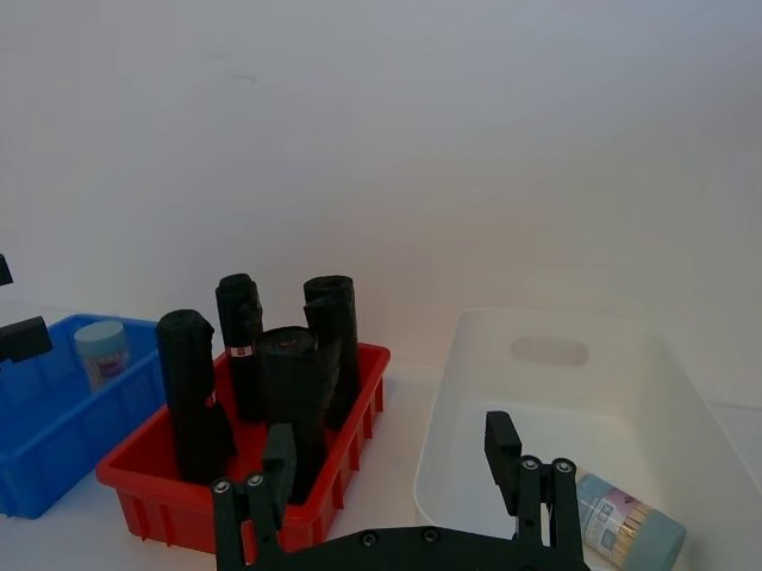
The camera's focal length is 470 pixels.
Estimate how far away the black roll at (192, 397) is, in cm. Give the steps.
Real span ≈ 3.7 cm
Endpoints: (167, 402), (214, 393)
Span in pixels = √((214 - 167)² + (402 - 393)²) = 48 px
Depth = focal length × real span / span in pixels = 470 × 3.7 / 48 = 36.2 cm
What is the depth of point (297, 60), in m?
0.521
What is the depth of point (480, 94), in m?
0.479
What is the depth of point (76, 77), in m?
0.607
